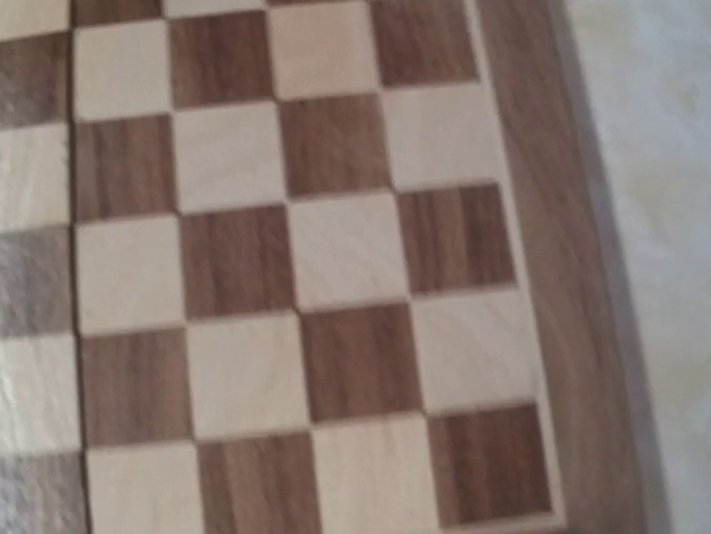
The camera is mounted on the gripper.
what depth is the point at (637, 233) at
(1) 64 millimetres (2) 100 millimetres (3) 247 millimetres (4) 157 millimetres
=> 3
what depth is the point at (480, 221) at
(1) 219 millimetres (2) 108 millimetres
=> 1
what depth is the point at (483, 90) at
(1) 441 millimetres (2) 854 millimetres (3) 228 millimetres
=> 3
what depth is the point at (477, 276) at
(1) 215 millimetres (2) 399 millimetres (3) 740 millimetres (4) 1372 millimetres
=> 1
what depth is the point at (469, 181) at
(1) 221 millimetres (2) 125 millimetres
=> 1
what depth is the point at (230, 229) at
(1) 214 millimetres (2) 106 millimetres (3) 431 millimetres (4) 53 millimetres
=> 1
